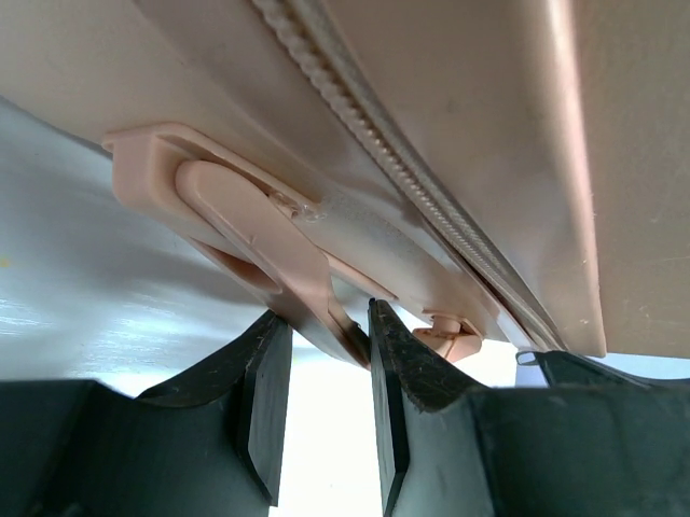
Report the depth value at the spot at (329, 161). Use cm. Return JSON. -> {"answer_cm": 9.5}
does the spot at (189, 288) sit closer to the lens than the spot at (116, 127) does
Return JSON. -> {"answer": false}
How far does the spot at (196, 220) lie from the point of view of this shot? Use cm. Return JSON. -> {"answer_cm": 9.5}
Which one is closer up, the spot at (455, 149) or the spot at (432, 210)? Return JSON. -> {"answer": "spot at (455, 149)"}
Depth of the spot at (514, 112) from the viewer? Use cm. Return JSON. -> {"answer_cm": 7.2}
The spot at (514, 112) is how far from the spot at (189, 288)? Use cm. Return JSON. -> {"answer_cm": 13.2}
Please compute the straight-line distance between the spot at (196, 220) and the spot at (116, 127). Use cm. Return JSON. -> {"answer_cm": 3.0}
